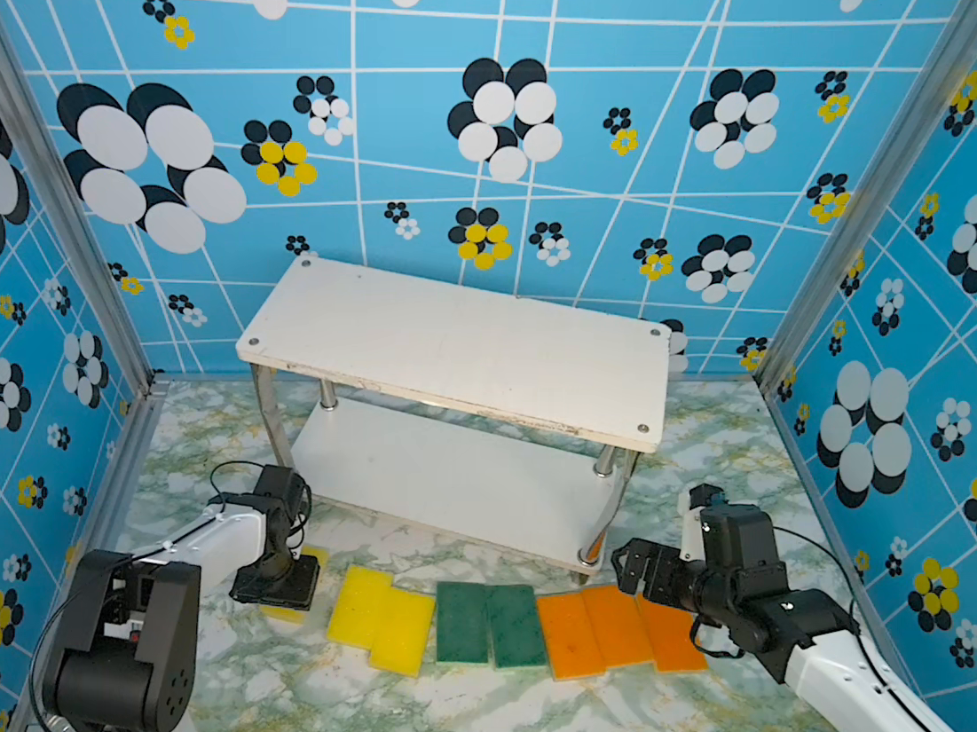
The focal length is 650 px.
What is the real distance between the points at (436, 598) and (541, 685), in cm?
18.1
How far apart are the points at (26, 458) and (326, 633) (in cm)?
48.5
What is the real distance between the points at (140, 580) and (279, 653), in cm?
42.3
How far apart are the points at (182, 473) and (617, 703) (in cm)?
75.4
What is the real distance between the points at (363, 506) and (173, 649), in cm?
49.9
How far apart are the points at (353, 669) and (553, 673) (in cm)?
26.9
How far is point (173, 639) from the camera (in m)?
0.482
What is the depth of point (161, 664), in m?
0.477
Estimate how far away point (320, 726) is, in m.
0.840
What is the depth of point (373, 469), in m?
1.018
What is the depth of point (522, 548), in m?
0.927
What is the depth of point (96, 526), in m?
1.091
